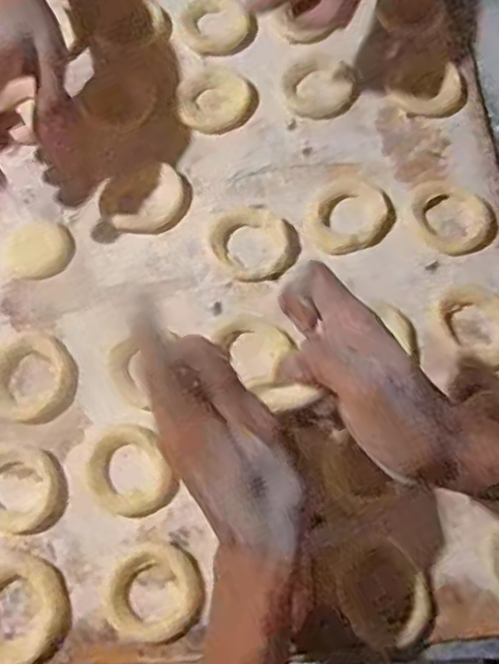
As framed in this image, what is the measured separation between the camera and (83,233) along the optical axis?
502 mm

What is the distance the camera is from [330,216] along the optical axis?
1.630ft

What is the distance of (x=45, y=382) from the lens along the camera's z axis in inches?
18.59

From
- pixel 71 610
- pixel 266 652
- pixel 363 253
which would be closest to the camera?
pixel 266 652

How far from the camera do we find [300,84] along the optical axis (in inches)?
20.88

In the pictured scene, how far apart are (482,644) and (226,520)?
7.71 inches

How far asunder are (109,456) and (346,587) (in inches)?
6.93

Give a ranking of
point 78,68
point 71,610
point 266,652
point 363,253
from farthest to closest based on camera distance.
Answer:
point 78,68, point 363,253, point 71,610, point 266,652

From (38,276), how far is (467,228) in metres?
0.333

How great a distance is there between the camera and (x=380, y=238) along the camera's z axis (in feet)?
1.594

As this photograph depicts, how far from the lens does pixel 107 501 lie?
45.2 cm

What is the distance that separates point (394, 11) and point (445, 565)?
1.462 ft

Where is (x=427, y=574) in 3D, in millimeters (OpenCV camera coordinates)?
(111, 150, 433)

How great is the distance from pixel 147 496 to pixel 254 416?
150 millimetres

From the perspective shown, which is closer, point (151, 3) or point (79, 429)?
point (79, 429)

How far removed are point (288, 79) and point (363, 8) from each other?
0.333 feet

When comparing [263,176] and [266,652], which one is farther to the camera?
[263,176]

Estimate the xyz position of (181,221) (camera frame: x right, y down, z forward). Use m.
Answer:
(-0.054, -0.089, 0.505)

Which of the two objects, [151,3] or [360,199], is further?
[151,3]

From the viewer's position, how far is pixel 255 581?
34.4 centimetres

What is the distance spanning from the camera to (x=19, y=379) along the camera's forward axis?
474 mm

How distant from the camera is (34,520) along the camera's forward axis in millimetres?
450

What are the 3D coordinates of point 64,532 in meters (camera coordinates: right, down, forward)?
(-0.124, 0.131, 0.450)
